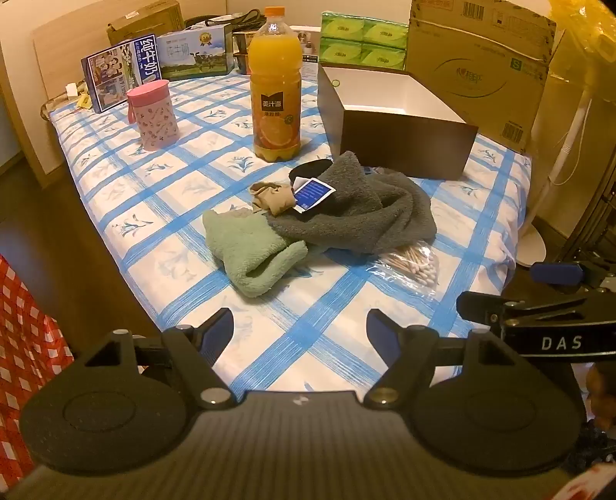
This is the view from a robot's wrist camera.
Prompt: Need depth of pixel column 341, row 424 from the camera.
Response: 4.9 centimetres

Prompt: Pixel column 211, row 180 vs pixel column 124, row 276, which is nearer the lens?
Response: pixel column 124, row 276

Prompt: So how far away from us is pixel column 222, row 130 in this picture?
Response: 58.0 centimetres

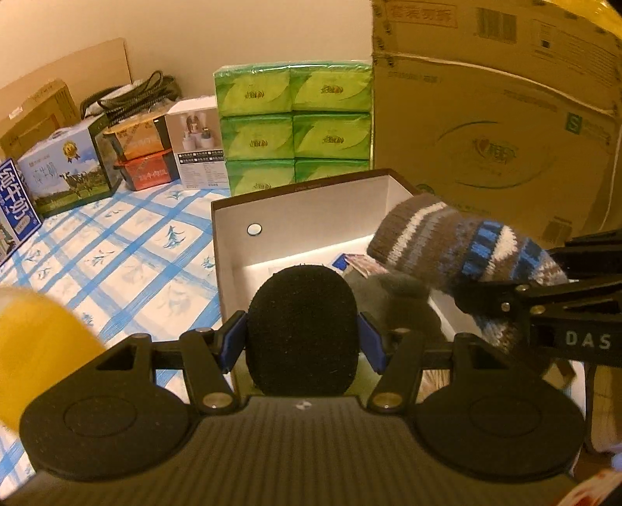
Prompt: Need depth of pixel column 113, row 321 from the camera.
Response: 34.1 centimetres

Prompt: Pixel column 344, row 68 vs pixel column 201, row 122, which is nearer the lens?
Response: pixel column 344, row 68

Prompt: So how far away from us is pixel column 462, row 34 in this picture?
Response: 26.0 centimetres

